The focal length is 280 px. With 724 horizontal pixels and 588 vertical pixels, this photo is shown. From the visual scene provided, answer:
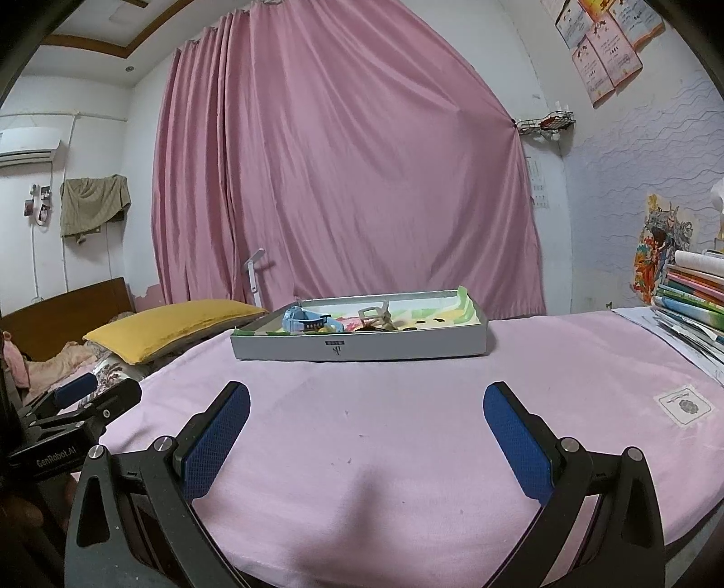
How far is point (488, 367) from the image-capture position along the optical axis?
0.275 metres

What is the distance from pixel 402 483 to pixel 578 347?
273 millimetres

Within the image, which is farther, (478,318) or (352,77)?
(352,77)

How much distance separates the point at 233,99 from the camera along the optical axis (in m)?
1.246

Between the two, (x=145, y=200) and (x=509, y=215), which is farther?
(x=145, y=200)

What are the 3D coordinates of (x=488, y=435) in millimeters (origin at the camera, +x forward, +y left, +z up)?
(176, -92, -97)

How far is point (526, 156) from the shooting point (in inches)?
41.30

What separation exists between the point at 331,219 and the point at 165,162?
1449 millimetres

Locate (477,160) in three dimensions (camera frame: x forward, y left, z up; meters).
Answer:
(1.089, -0.524, 0.672)

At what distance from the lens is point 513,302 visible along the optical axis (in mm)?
1222

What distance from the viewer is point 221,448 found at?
8.0 centimetres

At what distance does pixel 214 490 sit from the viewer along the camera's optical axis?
0.141 meters

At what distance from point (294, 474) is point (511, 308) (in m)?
1.318

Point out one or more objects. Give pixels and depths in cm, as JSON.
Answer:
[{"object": "watch", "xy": [308, 322], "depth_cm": 44.3}, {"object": "grey tray", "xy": [362, 346], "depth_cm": 31.7}]

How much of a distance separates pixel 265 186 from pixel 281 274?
51.3 centimetres

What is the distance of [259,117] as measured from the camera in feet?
4.140

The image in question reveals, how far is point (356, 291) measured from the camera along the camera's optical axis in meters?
1.428

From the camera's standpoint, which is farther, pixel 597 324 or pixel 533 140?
pixel 533 140
